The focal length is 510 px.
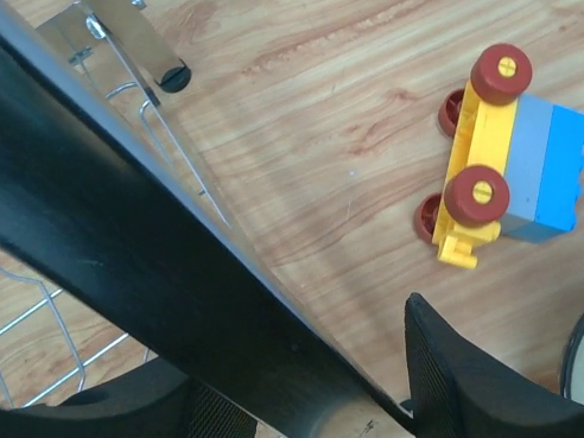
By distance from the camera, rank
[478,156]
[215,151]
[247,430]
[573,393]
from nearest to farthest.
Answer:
[247,430] < [573,393] < [478,156] < [215,151]

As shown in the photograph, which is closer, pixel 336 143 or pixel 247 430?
pixel 247 430

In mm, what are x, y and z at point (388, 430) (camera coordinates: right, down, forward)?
(21, 47, 109)

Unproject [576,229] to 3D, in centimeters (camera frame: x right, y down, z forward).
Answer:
(15.2, 0.5, 25.5)

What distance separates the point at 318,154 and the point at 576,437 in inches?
10.93

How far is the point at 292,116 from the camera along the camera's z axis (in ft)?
1.059

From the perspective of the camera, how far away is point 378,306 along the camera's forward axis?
0.891ft

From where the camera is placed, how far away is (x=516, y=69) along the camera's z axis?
9.03 inches

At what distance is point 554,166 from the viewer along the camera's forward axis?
235mm

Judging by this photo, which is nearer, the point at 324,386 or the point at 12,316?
the point at 324,386

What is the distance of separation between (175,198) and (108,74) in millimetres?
335

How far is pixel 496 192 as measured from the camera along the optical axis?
8.43 inches

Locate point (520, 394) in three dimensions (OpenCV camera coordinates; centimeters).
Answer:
(3.4, 2.6, 7.1)

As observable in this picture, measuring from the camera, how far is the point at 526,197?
23.1 centimetres

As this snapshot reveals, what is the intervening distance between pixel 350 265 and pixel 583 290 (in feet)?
0.405

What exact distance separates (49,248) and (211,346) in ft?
0.091

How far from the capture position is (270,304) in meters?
0.080

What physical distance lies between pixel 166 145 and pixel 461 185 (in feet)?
0.651

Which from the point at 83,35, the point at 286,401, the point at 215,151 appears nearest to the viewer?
the point at 286,401

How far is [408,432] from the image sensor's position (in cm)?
11.3

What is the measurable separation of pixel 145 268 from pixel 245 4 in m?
0.328

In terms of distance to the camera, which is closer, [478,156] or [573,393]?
[573,393]

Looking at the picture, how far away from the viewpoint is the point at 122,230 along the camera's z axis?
0.067 metres
